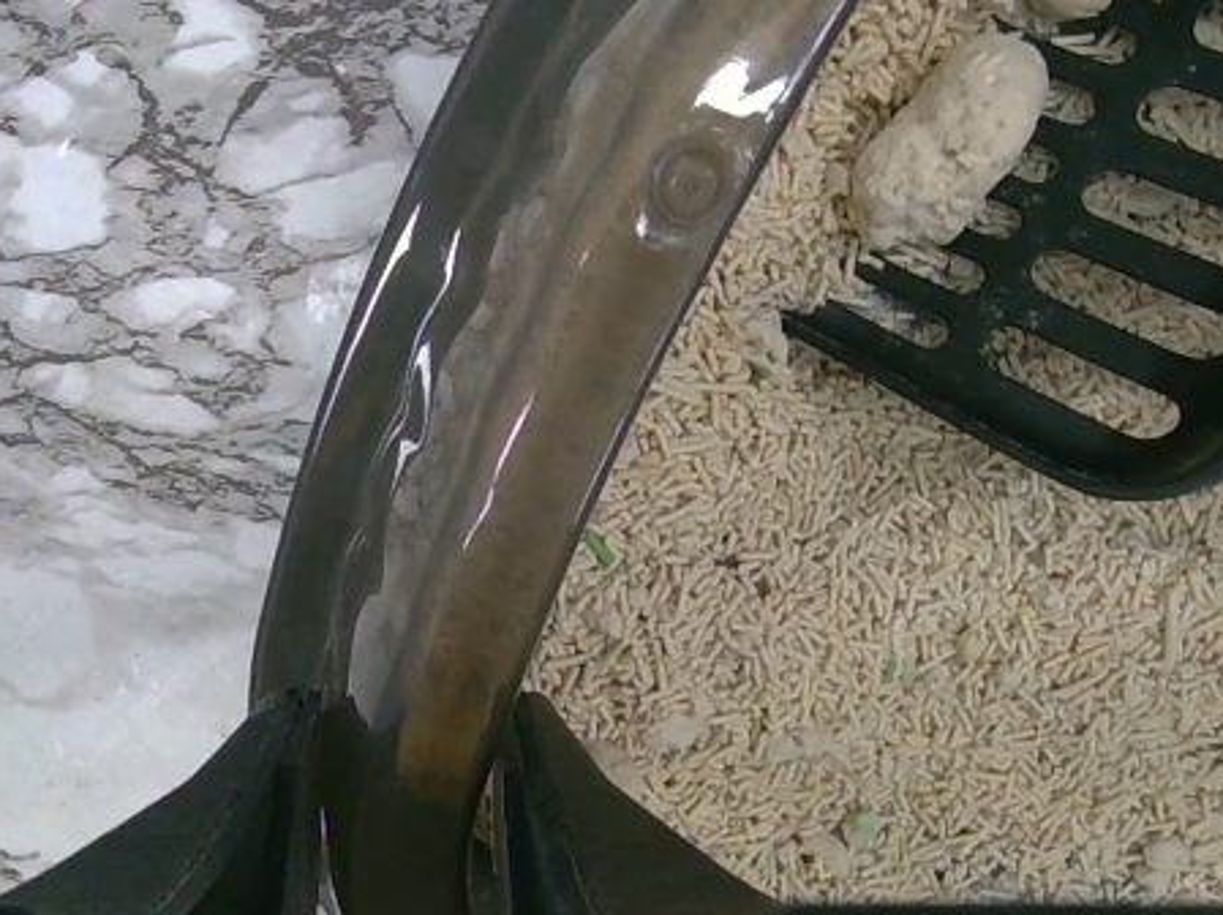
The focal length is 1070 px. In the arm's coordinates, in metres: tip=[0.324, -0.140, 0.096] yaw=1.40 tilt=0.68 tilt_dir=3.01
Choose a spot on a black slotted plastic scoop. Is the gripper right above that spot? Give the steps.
Black slotted plastic scoop: pixel (1109, 268)
Spot straight below the gripper: (415, 714)
Gap right in the image ≈ 0.124 m
Gap up in the image ≈ 0.067 m
Image right, in the arm's axes = (cos(yaw), sin(yaw)) = (cos(1.40), sin(1.40)) = (0.170, 0.985)
Image up, in the arm's axes = (-sin(yaw), cos(yaw)) = (-0.985, 0.170)
Move = gap right × image right + gap up × image up = 0.124 × (0.170, 0.985) + 0.067 × (-0.985, 0.170) = (-0.045, 0.134) m
Target = tip + move = (0.324, -0.140) + (-0.045, 0.134) = (0.279, -0.006) m
Distance to move = √((-0.045)² + 0.134²) = 0.141 m
Lined up (within 0.02 m)? 0.141 ≥ 0.02, so no
